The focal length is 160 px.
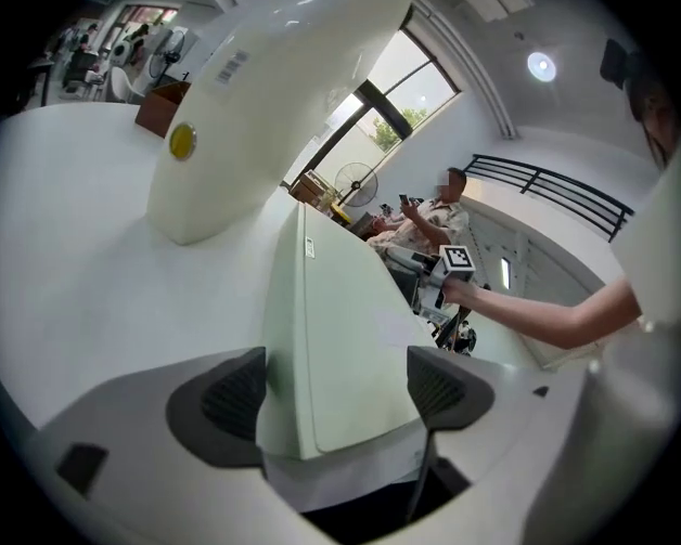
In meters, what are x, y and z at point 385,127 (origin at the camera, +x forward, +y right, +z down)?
(2.479, 0.887, -2.835)

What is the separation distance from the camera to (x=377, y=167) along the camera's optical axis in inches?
111.45

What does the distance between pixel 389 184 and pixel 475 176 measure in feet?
6.087

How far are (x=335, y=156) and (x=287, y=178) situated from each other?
103.1 centimetres

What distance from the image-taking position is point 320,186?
2.448 meters

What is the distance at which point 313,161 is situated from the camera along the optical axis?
2.737 m

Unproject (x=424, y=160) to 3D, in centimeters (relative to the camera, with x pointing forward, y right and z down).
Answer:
(267.4, 169.4, -223.8)

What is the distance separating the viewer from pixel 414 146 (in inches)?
98.86

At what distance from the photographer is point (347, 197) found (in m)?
3.029

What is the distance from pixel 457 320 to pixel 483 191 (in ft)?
8.420

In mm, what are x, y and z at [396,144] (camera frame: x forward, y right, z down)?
(2691, 1138, -2588)

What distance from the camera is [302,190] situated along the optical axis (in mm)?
2336

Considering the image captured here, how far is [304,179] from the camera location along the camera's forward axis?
227.2 cm

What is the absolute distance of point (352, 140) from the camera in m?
2.597

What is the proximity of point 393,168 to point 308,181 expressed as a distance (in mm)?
1692

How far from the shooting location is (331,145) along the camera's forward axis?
259.5 cm
